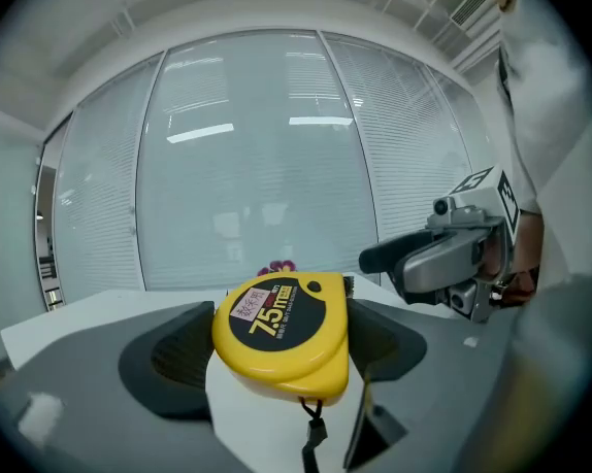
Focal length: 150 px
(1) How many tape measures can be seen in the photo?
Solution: Just one
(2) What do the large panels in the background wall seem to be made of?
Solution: They seem to be made of glass.
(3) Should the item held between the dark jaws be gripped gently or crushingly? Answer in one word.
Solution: Gently
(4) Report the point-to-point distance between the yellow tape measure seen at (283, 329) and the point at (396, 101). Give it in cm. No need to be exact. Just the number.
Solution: 124
